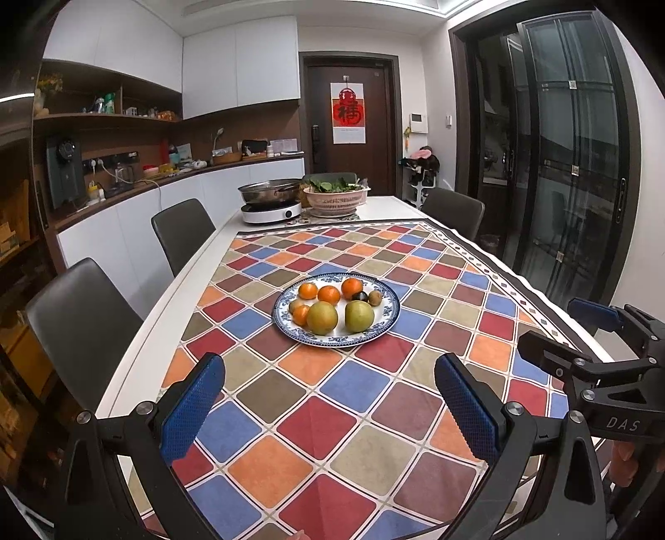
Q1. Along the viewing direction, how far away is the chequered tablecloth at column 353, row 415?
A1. 26.7 cm

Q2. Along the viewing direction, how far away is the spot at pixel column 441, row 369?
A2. 10.4 cm

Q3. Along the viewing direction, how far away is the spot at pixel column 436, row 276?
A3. 54.4 cm

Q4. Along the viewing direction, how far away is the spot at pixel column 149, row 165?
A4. 143.5 cm

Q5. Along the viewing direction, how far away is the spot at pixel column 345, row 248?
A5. 70.0 cm

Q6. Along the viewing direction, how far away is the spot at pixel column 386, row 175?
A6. 249.3 cm

